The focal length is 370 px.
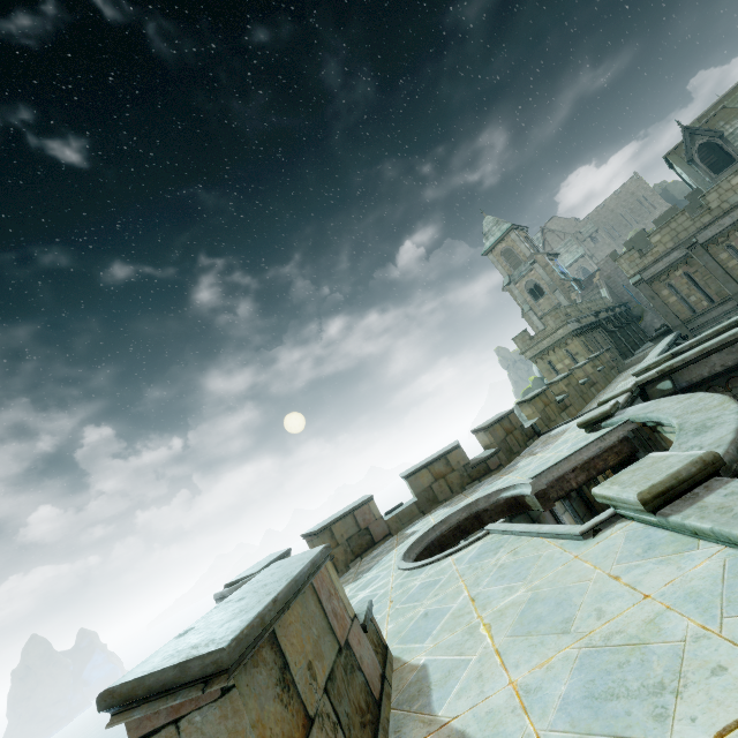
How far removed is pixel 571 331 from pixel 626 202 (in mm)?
60989

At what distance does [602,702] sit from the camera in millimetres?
2203

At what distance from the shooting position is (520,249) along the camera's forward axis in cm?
5075

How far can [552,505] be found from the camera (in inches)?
314

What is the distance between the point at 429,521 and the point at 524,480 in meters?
3.38

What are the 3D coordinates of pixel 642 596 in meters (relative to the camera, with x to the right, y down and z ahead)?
(2.12, 1.76, 2.86)

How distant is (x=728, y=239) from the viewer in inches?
837

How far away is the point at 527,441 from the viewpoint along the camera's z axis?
13.9 metres

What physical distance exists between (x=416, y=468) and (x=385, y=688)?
933 cm

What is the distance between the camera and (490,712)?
2.62m

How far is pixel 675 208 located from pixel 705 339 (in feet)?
116

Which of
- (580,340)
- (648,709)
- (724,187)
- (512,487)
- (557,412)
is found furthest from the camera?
(580,340)

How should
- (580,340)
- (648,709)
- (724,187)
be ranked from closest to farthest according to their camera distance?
(648,709) → (724,187) → (580,340)

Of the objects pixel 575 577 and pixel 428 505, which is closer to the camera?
pixel 575 577

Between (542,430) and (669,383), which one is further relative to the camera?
(542,430)

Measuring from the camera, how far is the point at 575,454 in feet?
27.3

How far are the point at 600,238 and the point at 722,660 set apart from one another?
87.6 meters

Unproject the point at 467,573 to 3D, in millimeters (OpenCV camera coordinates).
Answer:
(1424, 2955, 5328)

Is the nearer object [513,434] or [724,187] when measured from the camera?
[513,434]

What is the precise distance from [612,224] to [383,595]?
8577 centimetres

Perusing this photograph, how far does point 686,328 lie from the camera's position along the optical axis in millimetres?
22812

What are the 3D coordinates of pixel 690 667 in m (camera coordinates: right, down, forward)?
(1.83, 1.70, 2.11)

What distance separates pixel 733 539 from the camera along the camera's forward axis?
2732mm
